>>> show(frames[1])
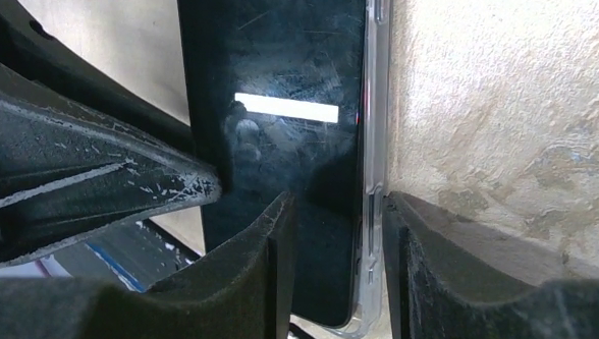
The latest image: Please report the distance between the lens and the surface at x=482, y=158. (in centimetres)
12.1
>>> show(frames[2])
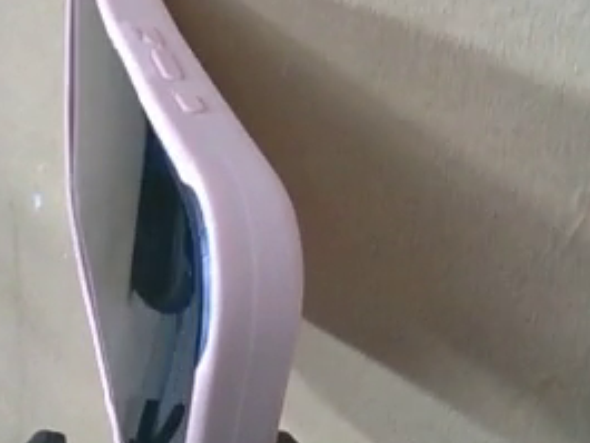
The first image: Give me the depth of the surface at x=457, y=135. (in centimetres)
12.4
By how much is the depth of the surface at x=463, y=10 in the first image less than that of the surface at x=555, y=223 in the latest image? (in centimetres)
3.5
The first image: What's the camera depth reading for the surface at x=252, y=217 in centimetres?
17.5
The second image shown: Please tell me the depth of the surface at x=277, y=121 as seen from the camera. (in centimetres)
19.4
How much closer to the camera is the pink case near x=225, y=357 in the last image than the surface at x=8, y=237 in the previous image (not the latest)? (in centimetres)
3.9
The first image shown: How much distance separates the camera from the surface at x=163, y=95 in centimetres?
22.5
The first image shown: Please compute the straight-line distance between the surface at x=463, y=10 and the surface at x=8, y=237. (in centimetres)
16.2
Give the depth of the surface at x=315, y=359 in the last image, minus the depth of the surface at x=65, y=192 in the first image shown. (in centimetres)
3.9
